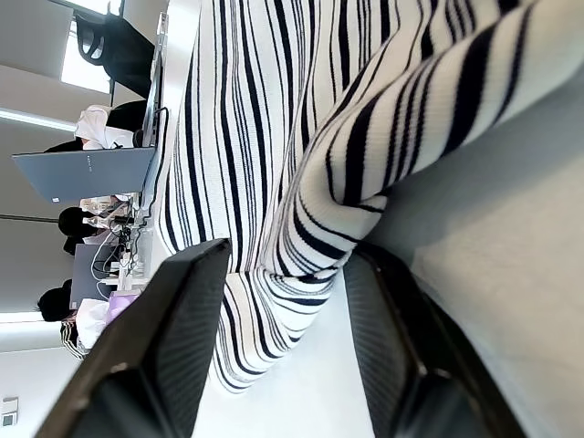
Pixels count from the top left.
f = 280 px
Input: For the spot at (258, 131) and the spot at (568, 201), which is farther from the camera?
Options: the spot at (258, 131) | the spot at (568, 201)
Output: the spot at (258, 131)
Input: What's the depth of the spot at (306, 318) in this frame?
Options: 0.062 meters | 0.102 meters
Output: 0.102 meters
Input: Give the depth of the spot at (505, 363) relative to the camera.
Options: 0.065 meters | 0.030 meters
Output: 0.065 meters
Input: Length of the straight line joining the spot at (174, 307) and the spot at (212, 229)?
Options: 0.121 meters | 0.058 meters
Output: 0.121 meters
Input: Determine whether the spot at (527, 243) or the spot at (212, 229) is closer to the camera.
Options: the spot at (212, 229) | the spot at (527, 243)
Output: the spot at (527, 243)
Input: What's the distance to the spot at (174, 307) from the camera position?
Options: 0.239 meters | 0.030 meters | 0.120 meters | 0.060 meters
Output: 0.060 meters
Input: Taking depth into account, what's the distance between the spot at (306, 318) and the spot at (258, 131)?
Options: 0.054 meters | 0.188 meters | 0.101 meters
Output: 0.101 meters
